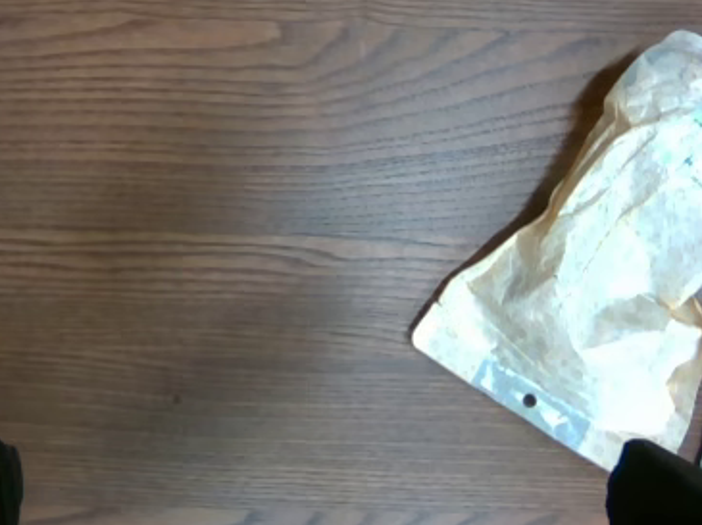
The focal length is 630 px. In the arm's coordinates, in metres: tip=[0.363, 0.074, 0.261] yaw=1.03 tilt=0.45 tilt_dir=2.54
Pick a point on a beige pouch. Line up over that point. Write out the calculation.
Beige pouch: pixel (564, 324)
Where the gripper would land: (292, 300)
Gap right in the image ≈ 0.145 m
Gap up in the image ≈ -0.008 m
Image right, in the arm's axes = (cos(yaw), sin(yaw)) = (cos(1.03), sin(1.03)) = (0.515, 0.857)
Image up, in the arm's axes = (-sin(yaw), cos(yaw)) = (-0.857, 0.515)
Move = gap right · image right + gap up · image up = 0.145 · (0.515, 0.857) + (-0.008) · (-0.857, 0.515) = (0.082, 0.120) m
New position = tip + move = (0.363, 0.074) + (0.082, 0.120) = (0.445, 0.194) m
Length of the move = √(0.082² + 0.120²) = 0.145 m
Lined up before moving (within 0.02 m)? 0.145 ≥ 0.02, so no
